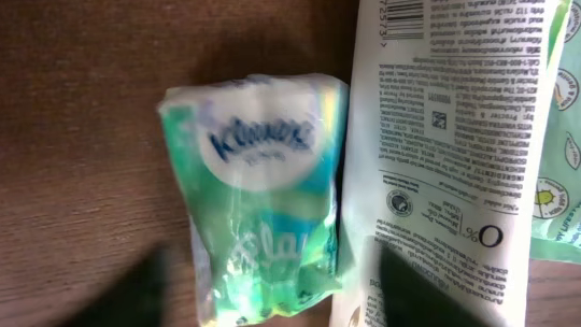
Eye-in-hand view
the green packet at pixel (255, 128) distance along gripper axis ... 0.5 inches
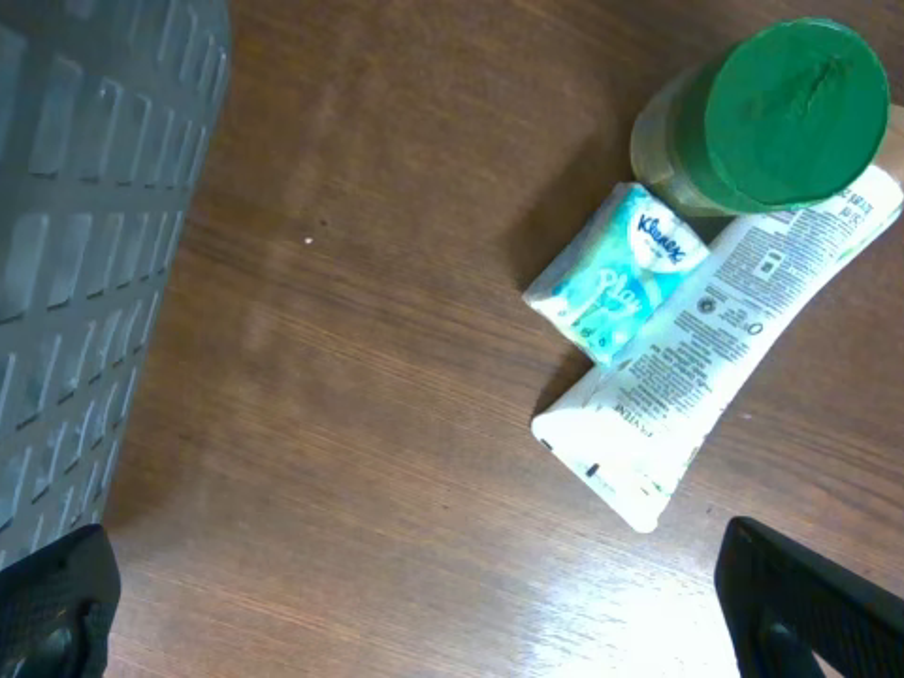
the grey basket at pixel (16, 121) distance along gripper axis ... 2.3 inches
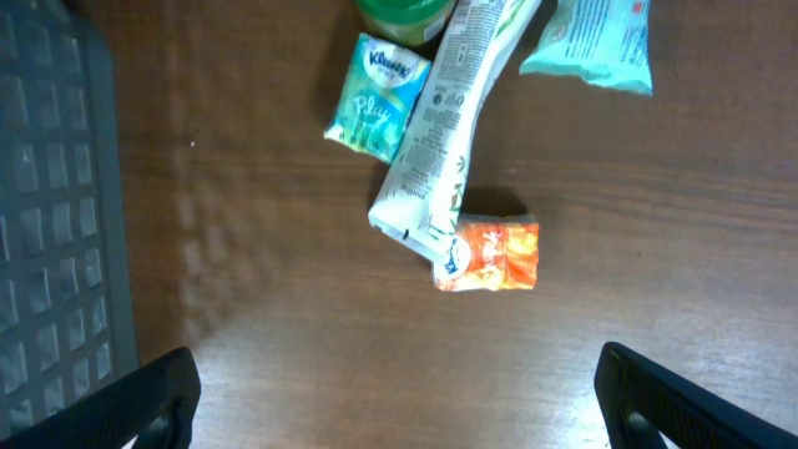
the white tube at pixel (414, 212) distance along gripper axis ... 7.3 inches
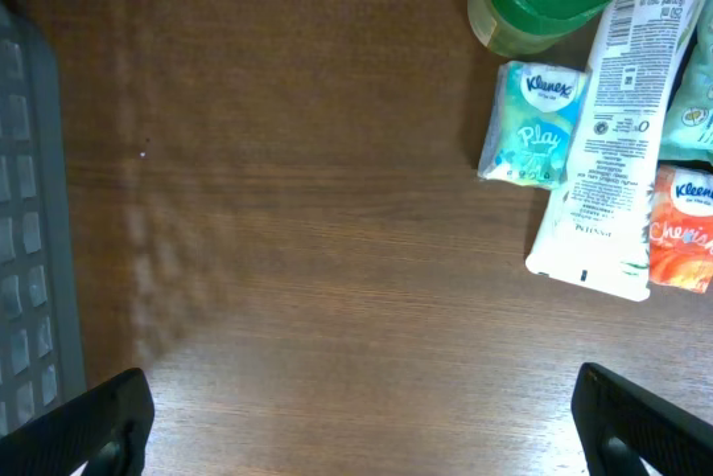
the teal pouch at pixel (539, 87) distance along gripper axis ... 8.0 inches
